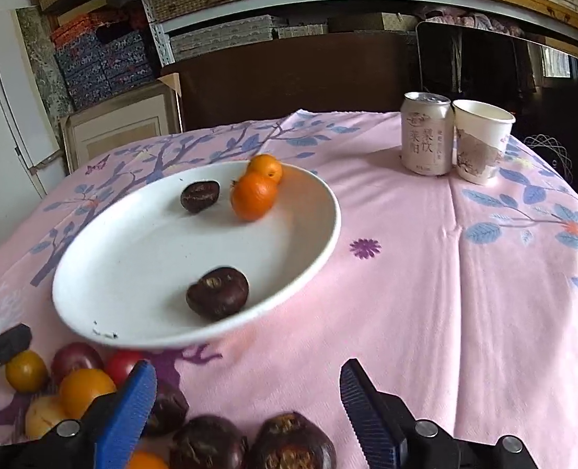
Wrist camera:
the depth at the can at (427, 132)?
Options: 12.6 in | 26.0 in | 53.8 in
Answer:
12.6 in
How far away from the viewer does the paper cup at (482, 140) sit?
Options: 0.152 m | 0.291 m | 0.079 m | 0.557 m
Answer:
0.291 m
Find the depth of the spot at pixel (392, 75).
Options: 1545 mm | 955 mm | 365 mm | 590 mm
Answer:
955 mm
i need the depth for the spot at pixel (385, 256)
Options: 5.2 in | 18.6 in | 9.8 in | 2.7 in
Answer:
9.8 in
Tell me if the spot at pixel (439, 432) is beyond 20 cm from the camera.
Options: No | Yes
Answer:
No
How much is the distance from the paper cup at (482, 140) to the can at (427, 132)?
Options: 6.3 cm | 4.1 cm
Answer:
6.3 cm
